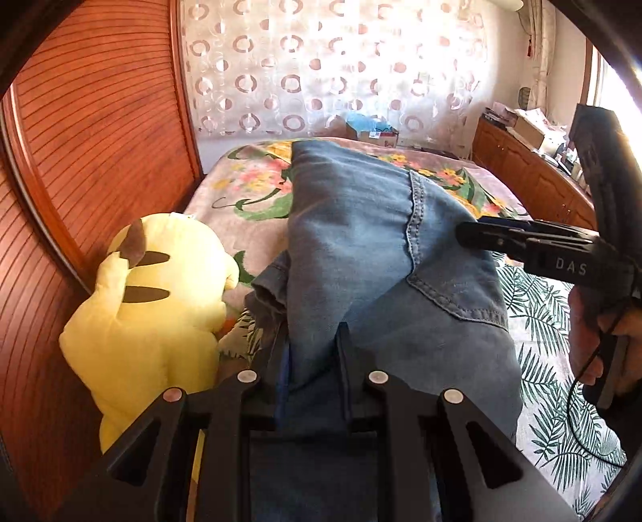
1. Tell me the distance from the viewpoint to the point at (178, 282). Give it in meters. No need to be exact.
Around 0.33 m.
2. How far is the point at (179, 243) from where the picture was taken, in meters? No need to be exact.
Maybe 0.35 m.
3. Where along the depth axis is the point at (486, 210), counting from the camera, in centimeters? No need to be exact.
The point at (486, 210) sits about 84 cm away.
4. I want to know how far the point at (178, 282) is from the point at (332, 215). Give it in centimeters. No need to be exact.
About 29 cm.
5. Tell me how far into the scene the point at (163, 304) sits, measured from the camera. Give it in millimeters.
It's roughly 310 mm from the lens.
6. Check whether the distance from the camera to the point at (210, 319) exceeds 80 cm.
no
